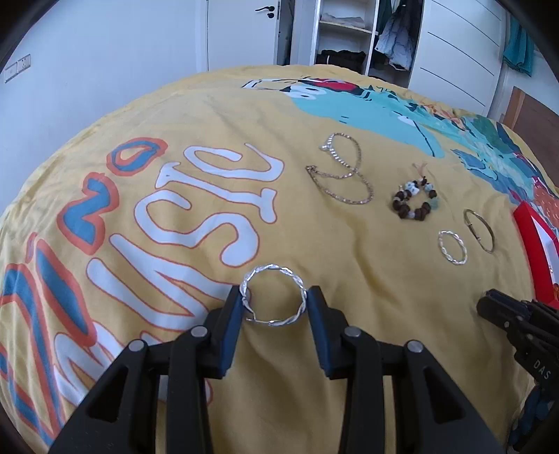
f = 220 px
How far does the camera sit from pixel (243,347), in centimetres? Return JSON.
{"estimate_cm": 10.1}
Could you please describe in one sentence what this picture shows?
A black robotic gripper holds a twisted silver-coloured ring above a yellow bedspread with colourful lettering, on which a chain, a beaded bracelet and other ring-shaped jewellery are lying, with a room in the background.
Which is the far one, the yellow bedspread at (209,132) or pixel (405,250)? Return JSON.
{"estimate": "yellow bedspread at (209,132)"}
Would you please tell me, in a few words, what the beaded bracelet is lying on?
On the yellow patterned bedspread
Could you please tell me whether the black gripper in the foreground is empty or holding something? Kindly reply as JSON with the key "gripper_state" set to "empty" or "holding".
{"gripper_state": "holding"}
